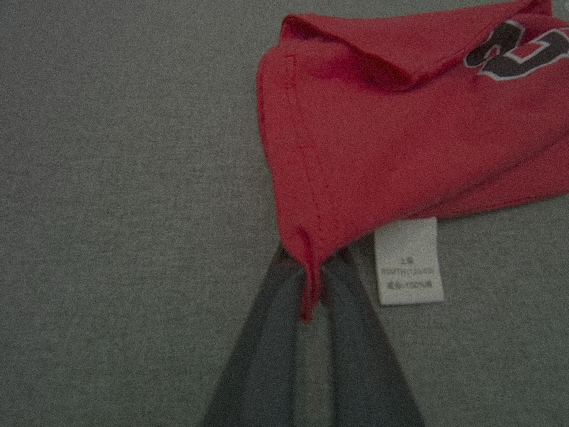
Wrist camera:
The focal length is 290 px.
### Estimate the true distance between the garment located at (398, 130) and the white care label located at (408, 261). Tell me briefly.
Roughly 2.5 inches in a straight line.

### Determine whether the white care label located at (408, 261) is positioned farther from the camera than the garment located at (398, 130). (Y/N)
N.

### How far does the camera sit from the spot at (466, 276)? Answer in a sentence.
That's 4.3 inches.

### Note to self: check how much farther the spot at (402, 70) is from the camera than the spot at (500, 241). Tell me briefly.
Just about 1.3 inches.

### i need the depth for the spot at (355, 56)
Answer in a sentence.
It's 6.4 inches away.

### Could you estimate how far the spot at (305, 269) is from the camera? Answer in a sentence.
I'd say 3.3 inches.

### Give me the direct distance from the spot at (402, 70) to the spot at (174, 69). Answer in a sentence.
They're about 5.3 inches apart.

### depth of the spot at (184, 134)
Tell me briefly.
Estimated at 5.8 inches.

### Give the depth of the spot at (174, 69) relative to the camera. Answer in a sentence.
Its depth is about 7.0 inches.

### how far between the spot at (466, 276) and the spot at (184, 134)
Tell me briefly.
Best guess: 5.6 inches.

